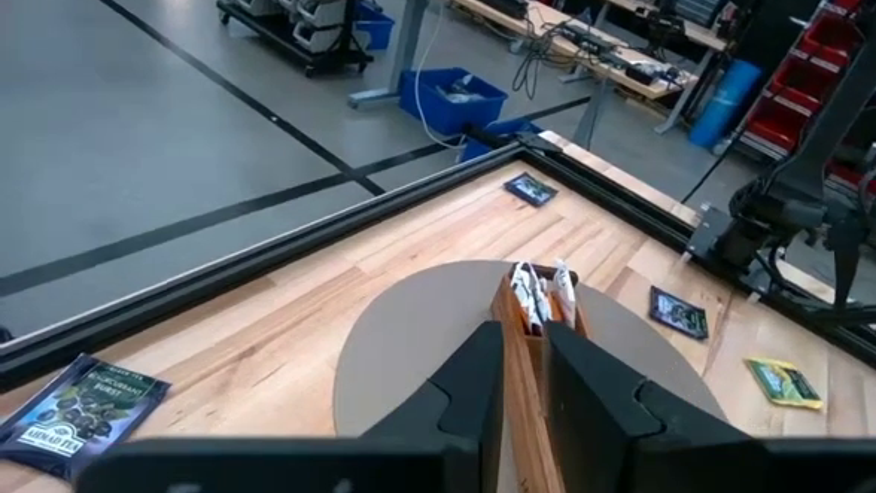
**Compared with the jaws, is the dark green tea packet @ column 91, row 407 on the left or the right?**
left

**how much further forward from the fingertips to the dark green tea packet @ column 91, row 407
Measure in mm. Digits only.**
162

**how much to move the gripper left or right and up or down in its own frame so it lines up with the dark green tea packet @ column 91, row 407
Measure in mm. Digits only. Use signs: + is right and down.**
(-264, 139)

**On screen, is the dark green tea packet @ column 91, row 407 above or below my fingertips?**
below

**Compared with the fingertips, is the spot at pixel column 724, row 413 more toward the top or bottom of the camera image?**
bottom

